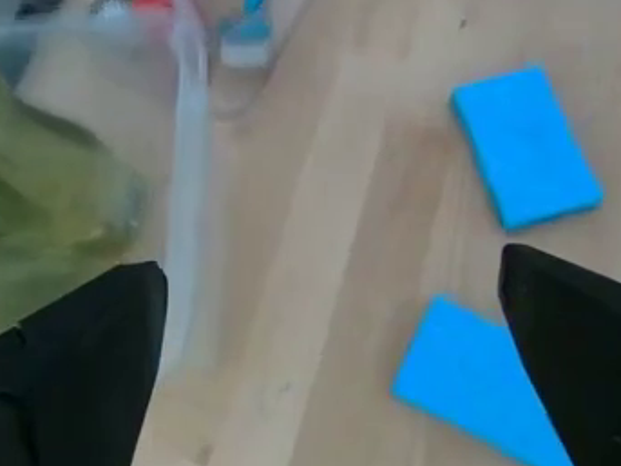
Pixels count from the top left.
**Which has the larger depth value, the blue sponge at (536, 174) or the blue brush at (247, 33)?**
That's the blue brush.

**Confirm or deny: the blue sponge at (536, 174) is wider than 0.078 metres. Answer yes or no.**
no

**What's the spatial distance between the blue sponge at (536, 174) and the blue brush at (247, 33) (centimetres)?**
I get 22.1 centimetres.

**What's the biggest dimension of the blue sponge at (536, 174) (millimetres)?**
102 millimetres, roughly.

